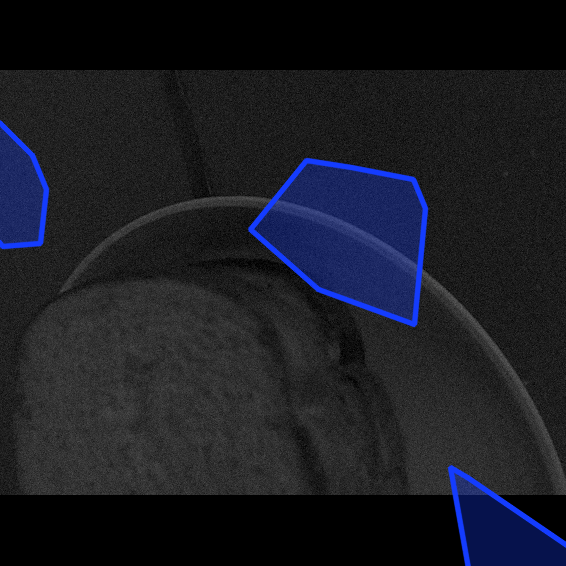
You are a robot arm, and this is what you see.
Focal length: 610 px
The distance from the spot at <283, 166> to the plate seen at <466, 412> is 99 millimeters.
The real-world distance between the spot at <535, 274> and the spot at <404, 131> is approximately 58 millimeters.
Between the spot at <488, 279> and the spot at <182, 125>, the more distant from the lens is the spot at <182, 125>.
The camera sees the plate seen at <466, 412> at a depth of 186 millimeters.
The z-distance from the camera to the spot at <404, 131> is 190 millimeters.
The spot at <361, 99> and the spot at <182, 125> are 71 millimeters apart.
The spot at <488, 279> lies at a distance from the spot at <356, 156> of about 57 millimeters.
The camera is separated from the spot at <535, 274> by 178 millimeters.
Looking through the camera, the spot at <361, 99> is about 195 millimeters away.
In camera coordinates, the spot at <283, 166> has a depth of 210 millimeters.
